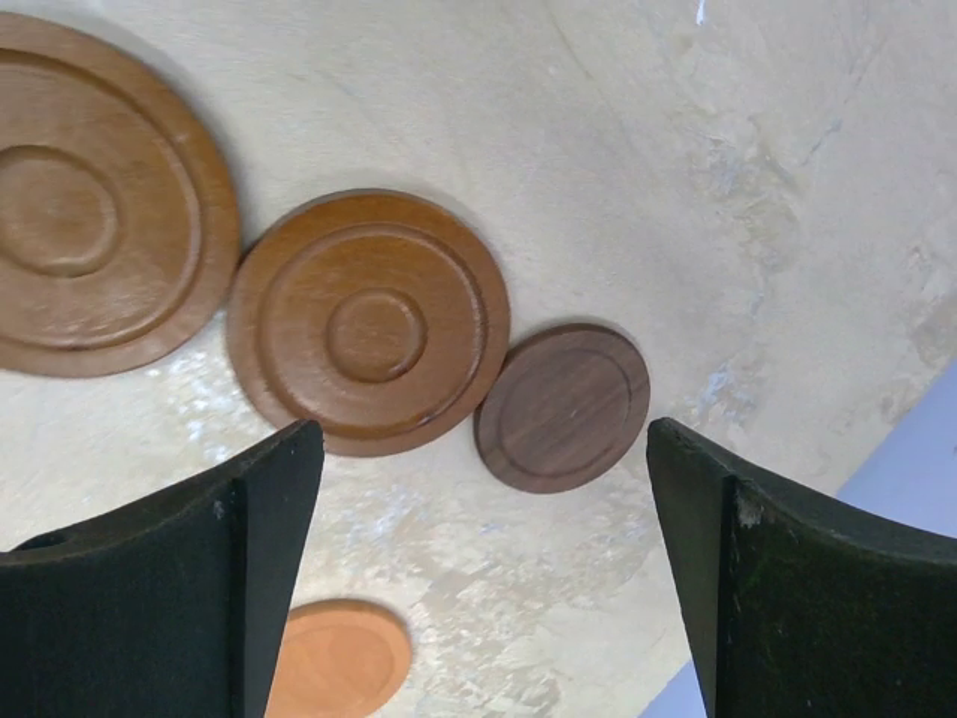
How far must the end effector move forward until its tips are level with the ringed brown coaster seen at (367, 328), in mm? Answer in JSON.
Answer: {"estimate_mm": 74}
Lateral offset, tool tip to the orange coaster seen at (344, 664), in mm? Answer in JSON. Positive means right.
Answer: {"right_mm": -74}
Along the gripper's pointing direction, how far is the fingertip plane from the ringed wooden coaster seen at (121, 217), in mm? Answer in JSON.
Answer: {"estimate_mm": 73}
